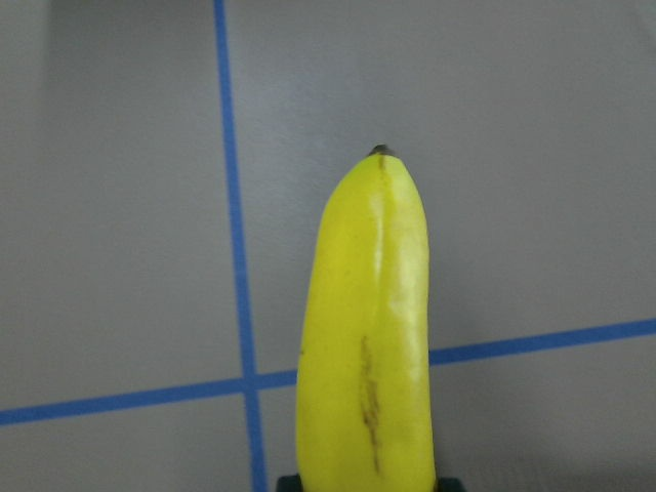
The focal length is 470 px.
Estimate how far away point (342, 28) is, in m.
0.423
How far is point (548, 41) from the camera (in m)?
0.404
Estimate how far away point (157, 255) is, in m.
0.361
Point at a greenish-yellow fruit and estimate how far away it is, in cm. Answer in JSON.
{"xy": [363, 394], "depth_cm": 13.1}
